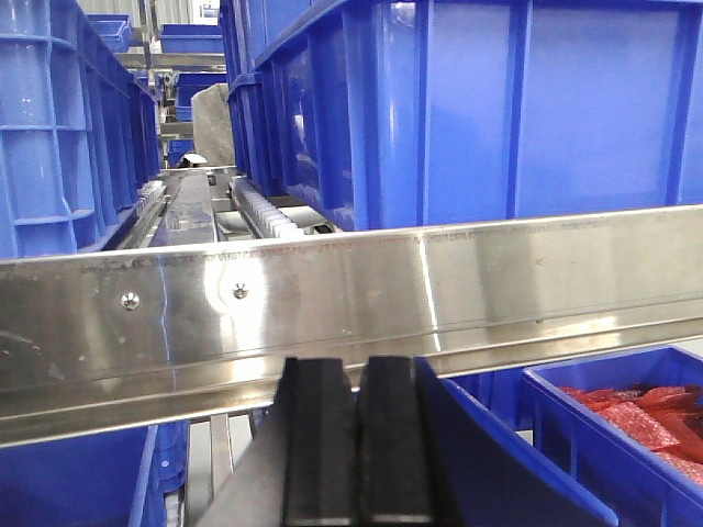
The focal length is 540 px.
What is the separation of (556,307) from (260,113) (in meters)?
0.529

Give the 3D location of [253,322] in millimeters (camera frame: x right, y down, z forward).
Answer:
(-54, 42, 300)

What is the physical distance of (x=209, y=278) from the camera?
293 mm

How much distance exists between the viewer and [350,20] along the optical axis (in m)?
0.331

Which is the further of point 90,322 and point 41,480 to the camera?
point 41,480

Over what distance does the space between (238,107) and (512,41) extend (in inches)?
28.04

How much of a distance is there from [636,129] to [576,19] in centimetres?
9.1

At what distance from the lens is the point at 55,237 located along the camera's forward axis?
1.035ft

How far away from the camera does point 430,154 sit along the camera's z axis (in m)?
0.340

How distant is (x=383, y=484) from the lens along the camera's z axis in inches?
3.06

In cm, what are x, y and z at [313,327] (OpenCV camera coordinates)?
(-2.2, 4.6, 30.7)

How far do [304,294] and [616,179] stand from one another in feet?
0.775

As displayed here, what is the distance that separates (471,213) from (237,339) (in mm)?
171

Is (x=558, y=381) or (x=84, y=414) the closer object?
(x=84, y=414)

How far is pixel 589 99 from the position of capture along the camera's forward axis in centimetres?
36.3

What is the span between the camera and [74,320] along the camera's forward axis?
278mm

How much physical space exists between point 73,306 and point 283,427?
22.7cm

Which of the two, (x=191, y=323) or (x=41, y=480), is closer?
(x=191, y=323)

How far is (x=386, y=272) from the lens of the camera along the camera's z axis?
0.316m

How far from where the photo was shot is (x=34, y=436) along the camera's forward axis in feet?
0.925

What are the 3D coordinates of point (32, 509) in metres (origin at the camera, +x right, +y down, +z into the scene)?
(-0.503, 0.415, 0.862)
